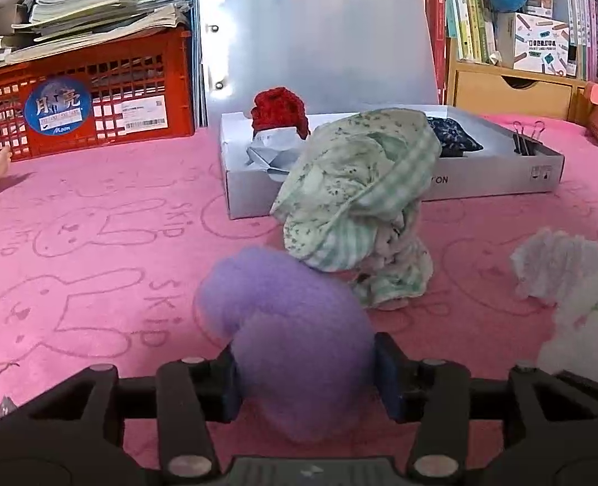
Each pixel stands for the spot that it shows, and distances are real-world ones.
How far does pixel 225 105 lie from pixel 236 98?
0.016 meters

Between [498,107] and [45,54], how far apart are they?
2.072 ft

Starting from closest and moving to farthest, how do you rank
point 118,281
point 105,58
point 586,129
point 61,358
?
point 61,358, point 118,281, point 105,58, point 586,129

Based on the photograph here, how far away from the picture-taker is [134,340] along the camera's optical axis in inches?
7.26

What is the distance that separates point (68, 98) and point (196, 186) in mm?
294

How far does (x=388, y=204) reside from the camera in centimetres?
15.0

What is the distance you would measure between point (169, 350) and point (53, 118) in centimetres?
46.8

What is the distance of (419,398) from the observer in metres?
0.099

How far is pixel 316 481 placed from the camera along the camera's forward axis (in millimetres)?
56

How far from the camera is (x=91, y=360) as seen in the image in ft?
0.563

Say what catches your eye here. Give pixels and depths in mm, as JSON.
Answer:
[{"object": "purple plush toy", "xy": [291, 334], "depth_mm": 125}, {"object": "dark cloth", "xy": [454, 134], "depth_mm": 388}, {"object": "pink bunny-print cloth", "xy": [63, 251], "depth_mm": 258}, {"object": "pink blanket", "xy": [91, 257], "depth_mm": 252}, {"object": "green-checked floral hat", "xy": [359, 185], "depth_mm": 153}, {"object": "open grey box", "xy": [481, 179], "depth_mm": 316}]

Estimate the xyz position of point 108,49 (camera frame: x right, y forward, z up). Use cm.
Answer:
(-24.2, 44.8, 24.4)

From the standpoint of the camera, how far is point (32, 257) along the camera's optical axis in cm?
25.2

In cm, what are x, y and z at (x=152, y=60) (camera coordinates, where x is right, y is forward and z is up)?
(-18.8, 47.1, 23.1)

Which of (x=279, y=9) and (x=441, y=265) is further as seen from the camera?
(x=279, y=9)

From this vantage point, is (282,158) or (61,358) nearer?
(61,358)

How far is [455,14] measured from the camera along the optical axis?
57.0cm

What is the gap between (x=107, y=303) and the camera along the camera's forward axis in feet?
0.684
